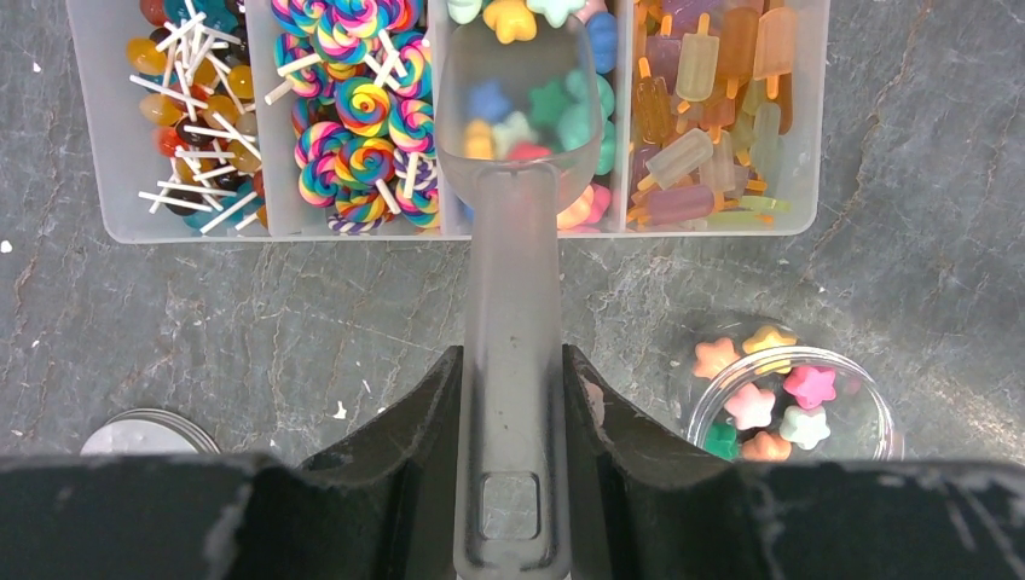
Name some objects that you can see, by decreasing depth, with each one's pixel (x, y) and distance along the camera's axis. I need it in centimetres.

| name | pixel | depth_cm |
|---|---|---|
| clear plastic jar | [861, 424] | 27.0 |
| star-shaped candy | [765, 446] | 25.9 |
| star-shaped candy | [751, 407] | 25.6 |
| star-shaped candy | [712, 358] | 25.3 |
| star-shaped candy | [804, 428] | 25.3 |
| star-shaped candy | [766, 336] | 24.9 |
| star-shaped candy | [810, 386] | 24.8 |
| popsicle-shaped charm | [717, 173] | 22.5 |
| popsicle-shaped charm | [666, 168] | 22.5 |
| rainbow swirl lollipop | [410, 122] | 22.3 |
| rainbow swirl lollipop | [364, 108] | 22.2 |
| popsicle-shaped charm | [652, 99] | 22.1 |
| popsicle-shaped charm | [699, 56] | 21.6 |
| popsicle-shaped charm | [739, 34] | 21.3 |
| popsicle-shaped charm | [776, 44] | 20.7 |

